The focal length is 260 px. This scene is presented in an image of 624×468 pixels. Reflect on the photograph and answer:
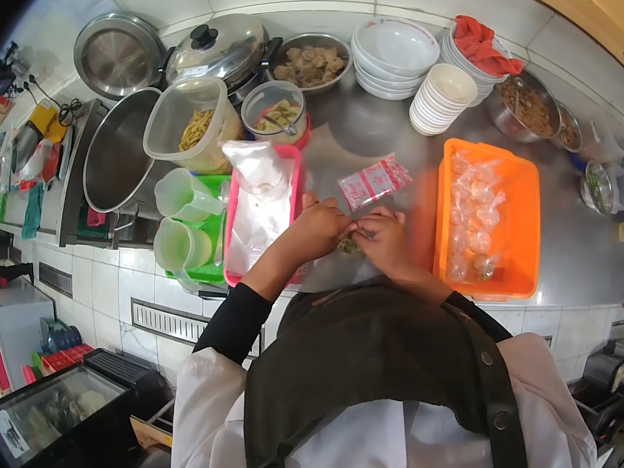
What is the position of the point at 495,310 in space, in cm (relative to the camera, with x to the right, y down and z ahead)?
(106.3, 44.0, 121.0)

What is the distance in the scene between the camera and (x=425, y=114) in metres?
0.458

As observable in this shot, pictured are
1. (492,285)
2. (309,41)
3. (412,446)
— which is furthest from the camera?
(309,41)

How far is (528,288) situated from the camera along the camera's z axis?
0.393 meters

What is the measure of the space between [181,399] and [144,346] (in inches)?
73.22

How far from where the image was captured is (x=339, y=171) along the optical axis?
539 millimetres

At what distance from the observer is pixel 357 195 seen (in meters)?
0.531

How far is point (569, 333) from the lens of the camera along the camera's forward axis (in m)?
1.225

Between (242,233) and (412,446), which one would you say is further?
(242,233)

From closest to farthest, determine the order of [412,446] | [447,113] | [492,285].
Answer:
[412,446] < [447,113] < [492,285]

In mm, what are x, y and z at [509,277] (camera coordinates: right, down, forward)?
(440, 92, 461)

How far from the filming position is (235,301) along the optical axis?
347 millimetres

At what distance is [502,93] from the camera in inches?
17.56

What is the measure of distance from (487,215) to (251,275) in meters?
0.441

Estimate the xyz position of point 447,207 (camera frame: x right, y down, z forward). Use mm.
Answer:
(236, -50, 417)

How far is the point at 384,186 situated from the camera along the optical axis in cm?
52.7

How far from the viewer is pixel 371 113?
616 mm

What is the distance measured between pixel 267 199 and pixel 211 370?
341mm

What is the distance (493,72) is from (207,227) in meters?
0.684

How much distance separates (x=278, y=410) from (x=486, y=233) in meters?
0.467

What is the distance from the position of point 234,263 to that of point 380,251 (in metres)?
0.287

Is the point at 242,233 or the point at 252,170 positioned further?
the point at 242,233

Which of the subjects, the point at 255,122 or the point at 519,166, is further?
the point at 255,122
